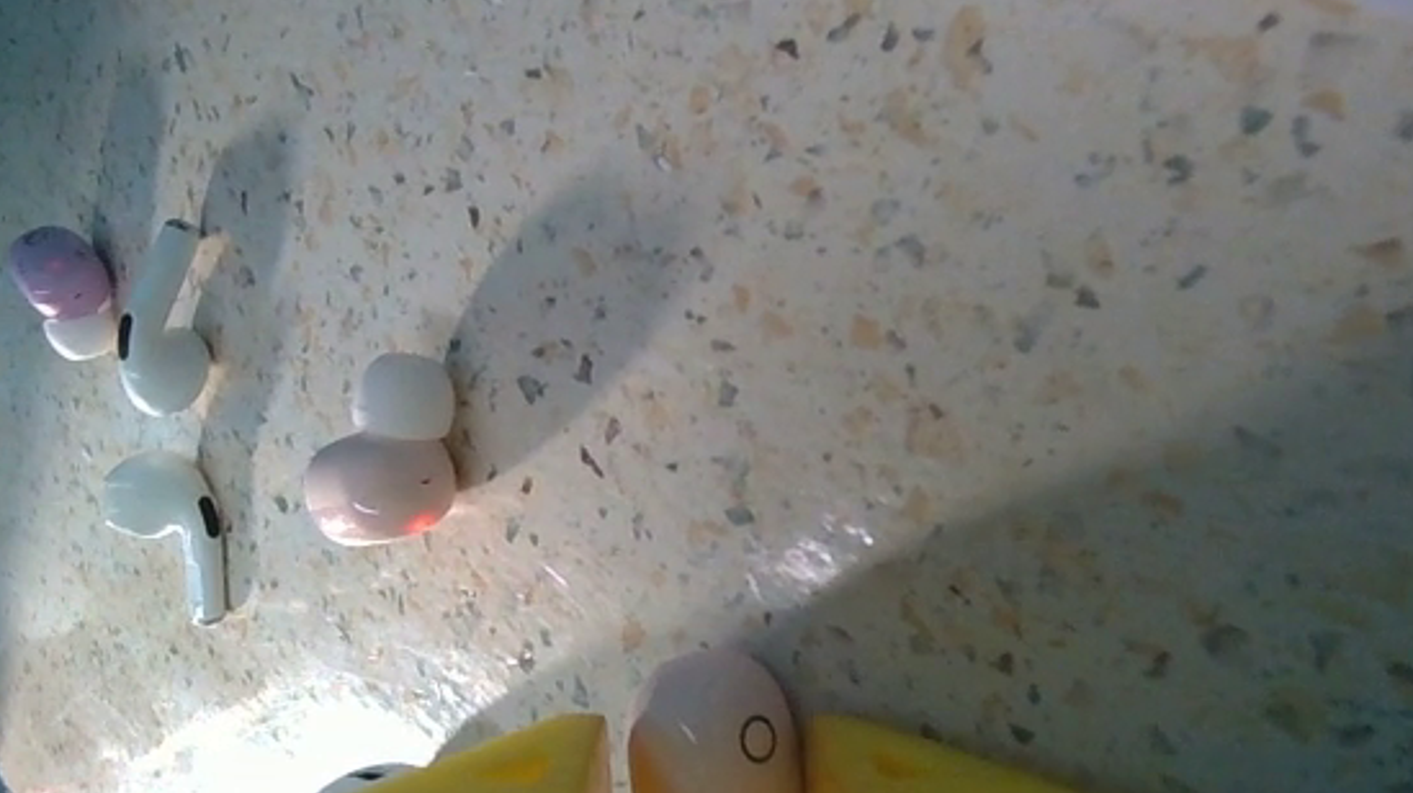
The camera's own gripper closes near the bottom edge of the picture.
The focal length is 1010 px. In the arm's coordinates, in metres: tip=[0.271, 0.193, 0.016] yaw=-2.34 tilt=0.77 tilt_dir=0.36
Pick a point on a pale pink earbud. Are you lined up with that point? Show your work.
Pale pink earbud: at (714, 776)
Going straight down, the gripper lands at: (705, 765)
Gap right in the image: about 0.004 m
Gap up in the image: about 0.002 m
Image right, in the arm's axes = (cos(yaw), sin(yaw)) = (cos(-2.34), sin(-2.34)) = (-0.696, -0.718)
Image up, in the arm's axes = (-sin(yaw), cos(yaw)) = (0.718, -0.696)
Move = gap right * image right + gap up * image up = 0.004 * (-0.696, -0.718) + 0.002 * (0.718, -0.696) = (-0.001, -0.004) m
Goal = tip + move = (0.271, 0.193) + (-0.001, -0.004) = (0.270, 0.189) m
Length of the move = sqrt((-0.001)^2 + (-0.004)^2) = 0.004 m
Lined up (within 0.02 m)? 0.004 < 0.02, so yes
